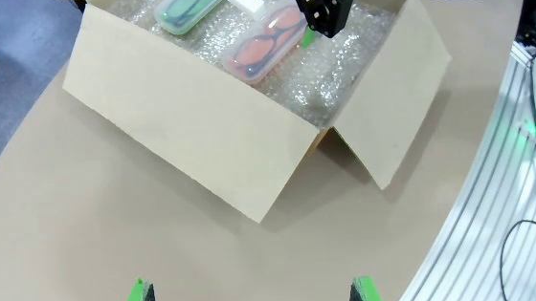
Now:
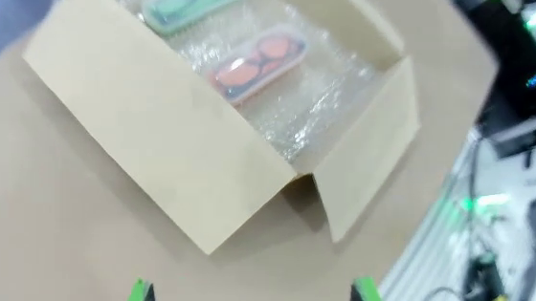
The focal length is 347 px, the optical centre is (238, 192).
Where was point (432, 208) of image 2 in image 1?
[496, 140]
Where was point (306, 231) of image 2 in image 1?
[356, 184]
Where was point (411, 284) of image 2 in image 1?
[487, 222]
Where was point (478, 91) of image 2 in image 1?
[511, 8]
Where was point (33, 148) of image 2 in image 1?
[92, 162]
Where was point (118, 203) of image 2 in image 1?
[173, 192]
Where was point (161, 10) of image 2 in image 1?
[172, 14]
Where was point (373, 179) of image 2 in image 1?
[409, 120]
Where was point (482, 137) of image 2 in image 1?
[534, 56]
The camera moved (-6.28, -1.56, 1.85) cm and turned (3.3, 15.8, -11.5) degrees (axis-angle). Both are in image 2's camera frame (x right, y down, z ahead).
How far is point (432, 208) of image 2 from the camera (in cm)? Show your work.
Match in image 1: (496, 140)
Lens distortion: too large to triangulate
Estimated depth ≈ 69.4 cm
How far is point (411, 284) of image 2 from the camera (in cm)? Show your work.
Match in image 1: (487, 222)
Lens distortion: too large to triangulate
Estimated depth ≈ 64.5 cm
